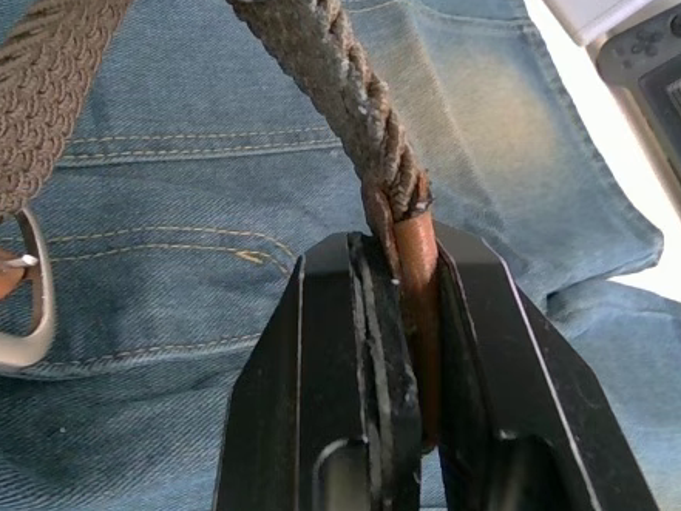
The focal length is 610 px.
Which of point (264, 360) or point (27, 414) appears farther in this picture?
point (27, 414)

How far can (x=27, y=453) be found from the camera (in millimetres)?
138

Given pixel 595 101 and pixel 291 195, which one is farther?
pixel 595 101

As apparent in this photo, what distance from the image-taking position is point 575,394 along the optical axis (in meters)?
0.063

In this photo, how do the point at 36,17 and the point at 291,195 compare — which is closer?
the point at 36,17

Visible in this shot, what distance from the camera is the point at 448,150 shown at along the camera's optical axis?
1.081ft

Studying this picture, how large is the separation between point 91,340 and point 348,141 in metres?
0.118

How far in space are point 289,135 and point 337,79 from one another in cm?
19.4

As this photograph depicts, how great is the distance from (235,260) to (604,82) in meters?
0.433

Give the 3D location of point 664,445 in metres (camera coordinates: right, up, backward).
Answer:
(0.179, -0.105, -0.341)

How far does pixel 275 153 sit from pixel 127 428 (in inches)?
5.31

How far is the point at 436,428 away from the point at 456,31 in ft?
1.191

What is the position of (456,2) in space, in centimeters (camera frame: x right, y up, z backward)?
(8.0, 17.5, -40.6)

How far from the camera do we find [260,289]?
0.221m

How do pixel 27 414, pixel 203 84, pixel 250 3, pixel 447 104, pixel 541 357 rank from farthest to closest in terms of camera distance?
pixel 447 104 → pixel 203 84 → pixel 27 414 → pixel 250 3 → pixel 541 357

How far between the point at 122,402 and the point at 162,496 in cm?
2.6

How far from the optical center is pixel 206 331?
0.198 meters

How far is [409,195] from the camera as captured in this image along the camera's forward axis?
7.5cm

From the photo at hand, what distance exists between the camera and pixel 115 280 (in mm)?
183

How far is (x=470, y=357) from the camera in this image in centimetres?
6.6

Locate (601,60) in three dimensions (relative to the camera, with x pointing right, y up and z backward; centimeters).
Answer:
(22.9, 17.0, -51.7)

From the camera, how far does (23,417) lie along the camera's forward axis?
14.3 centimetres

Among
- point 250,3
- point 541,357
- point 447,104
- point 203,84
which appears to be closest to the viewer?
point 541,357
